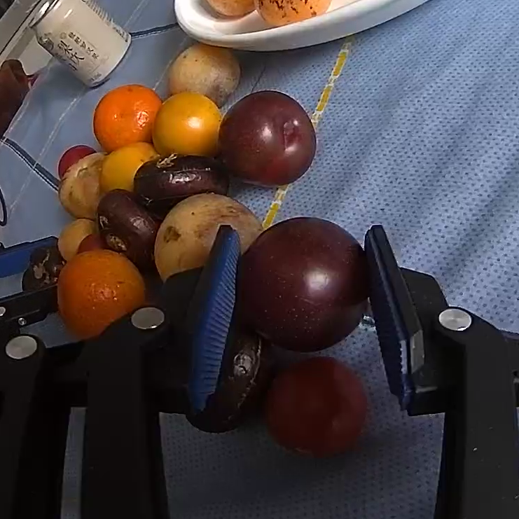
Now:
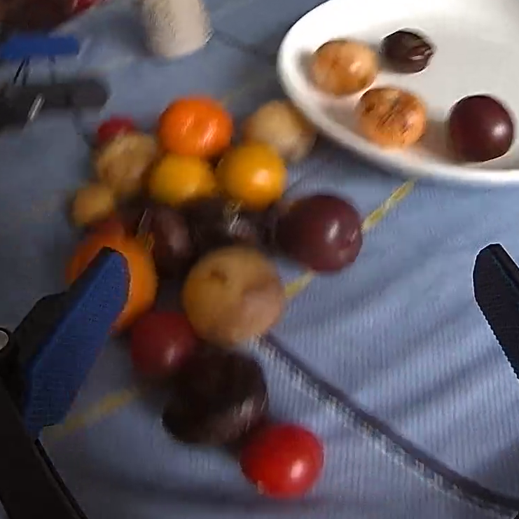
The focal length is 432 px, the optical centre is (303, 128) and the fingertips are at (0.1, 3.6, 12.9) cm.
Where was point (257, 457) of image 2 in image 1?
[285, 419]
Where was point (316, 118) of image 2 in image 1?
[224, 39]
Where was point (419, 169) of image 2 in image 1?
[335, 19]
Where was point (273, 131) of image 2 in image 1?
[192, 75]
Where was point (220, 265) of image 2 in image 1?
[169, 222]
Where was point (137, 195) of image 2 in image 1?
[105, 207]
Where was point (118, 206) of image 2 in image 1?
[94, 228]
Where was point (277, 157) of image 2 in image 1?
[202, 95]
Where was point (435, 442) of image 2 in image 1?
[492, 309]
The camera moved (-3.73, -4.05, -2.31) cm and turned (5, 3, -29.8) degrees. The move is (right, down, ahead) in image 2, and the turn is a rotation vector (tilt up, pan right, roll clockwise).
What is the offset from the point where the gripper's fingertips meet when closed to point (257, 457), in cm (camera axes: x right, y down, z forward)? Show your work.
Same point in image 1: (285, 419)
Lens distortion: too large to triangulate
Estimated depth: about 11.6 cm
Right of the camera: about -1.6 cm
Down from the camera: about 11.2 cm
Offset = (right, down, depth) - fingertips = (-1.6, 11.2, 11.6) - (0.1, 3.6, 12.9) = (-1.7, 7.6, -1.3) cm
Between the fingers? no
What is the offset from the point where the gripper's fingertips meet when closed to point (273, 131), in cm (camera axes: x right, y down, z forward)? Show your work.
Same point in image 1: (192, 75)
Lens distortion: small
Without the rotation = (192, 75) rotated by (-5, -3, 29.8) degrees = (202, 57)
Shift in y = 57 - 131 = -74 px
Pixels from centre = 57 - 128 = -71 px
Depth = (focal length * move down - pixels from centre * move ahead) / shift = (432 * (-4.05) - (-71) * (-2.31)) / (-74) = (-1749.6 - 164.01) / (-74) = -1913.61 / (-74) = 25.9 cm
Right of the camera = (x - centre x) * depth / focal length = (273 - 303) * 25.9 / 432 = -1.8 cm
Down from the camera = (y - centre y) * depth / focal length = (131 - 128) * 25.9 / 432 = 0.2 cm
Offset = (right, down, depth) - fingertips = (-1.8, 0.2, 25.9) - (0.1, 3.6, 12.9) = (-1.9, -3.4, 13.0) cm
Between the fingers? no
